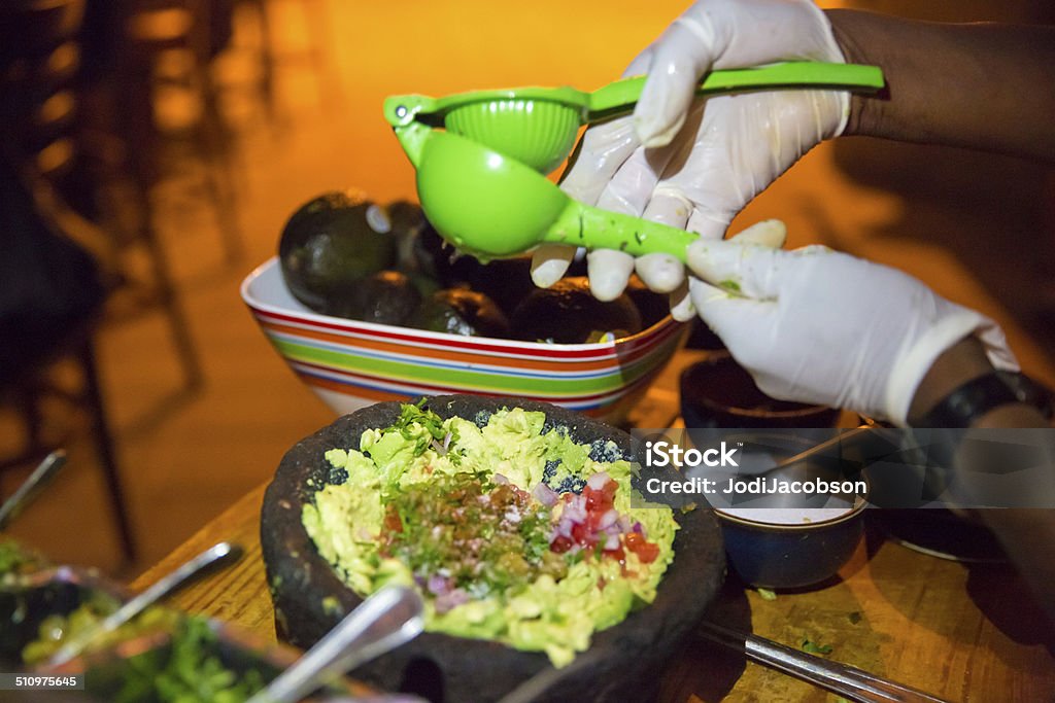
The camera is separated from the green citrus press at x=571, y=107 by 614 millimeters.
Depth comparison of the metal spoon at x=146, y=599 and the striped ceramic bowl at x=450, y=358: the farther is the striped ceramic bowl.
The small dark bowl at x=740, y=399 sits 801 millimeters from the camera.
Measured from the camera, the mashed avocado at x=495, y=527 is 605 millimeters away.
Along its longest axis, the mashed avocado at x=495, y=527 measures 156 millimeters.
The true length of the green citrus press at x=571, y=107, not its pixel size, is 217 millimeters.
